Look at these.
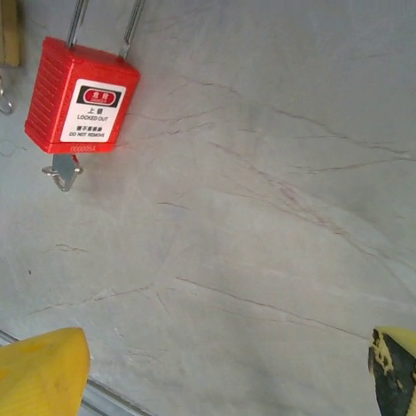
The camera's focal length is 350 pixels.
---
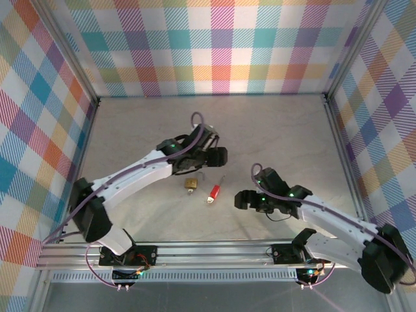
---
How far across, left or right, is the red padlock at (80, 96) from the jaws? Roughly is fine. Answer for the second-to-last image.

left 6 centimeters

